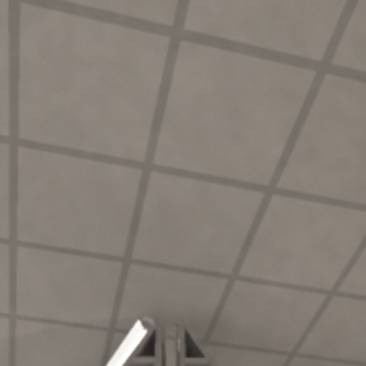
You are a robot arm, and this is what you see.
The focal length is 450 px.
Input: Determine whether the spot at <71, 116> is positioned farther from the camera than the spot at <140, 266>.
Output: No.
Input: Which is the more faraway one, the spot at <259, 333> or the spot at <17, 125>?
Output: The spot at <259, 333>.
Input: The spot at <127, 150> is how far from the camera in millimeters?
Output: About 106 millimetres.
